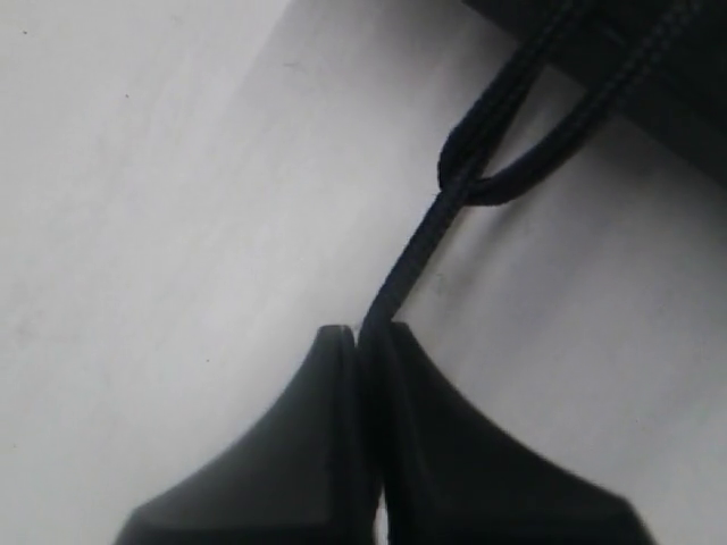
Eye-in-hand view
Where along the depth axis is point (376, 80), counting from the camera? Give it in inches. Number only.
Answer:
8.7
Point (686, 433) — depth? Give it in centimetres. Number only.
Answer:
20.4
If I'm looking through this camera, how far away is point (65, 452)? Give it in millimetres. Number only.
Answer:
239
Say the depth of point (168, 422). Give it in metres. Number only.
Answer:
0.232
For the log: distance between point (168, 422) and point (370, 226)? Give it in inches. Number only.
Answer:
4.6
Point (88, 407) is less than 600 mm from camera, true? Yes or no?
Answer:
yes
